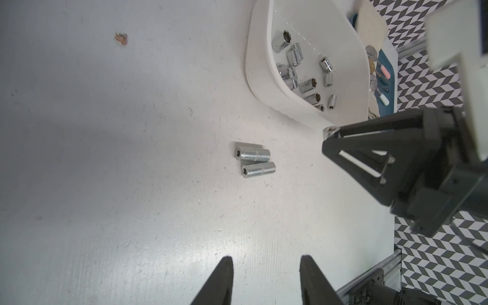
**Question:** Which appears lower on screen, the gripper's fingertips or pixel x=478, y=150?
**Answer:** the gripper's fingertips

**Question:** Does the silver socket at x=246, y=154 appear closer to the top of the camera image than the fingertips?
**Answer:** yes

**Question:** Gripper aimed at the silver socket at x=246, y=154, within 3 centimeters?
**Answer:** yes

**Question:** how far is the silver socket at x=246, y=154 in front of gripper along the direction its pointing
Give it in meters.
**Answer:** 0.14 meters

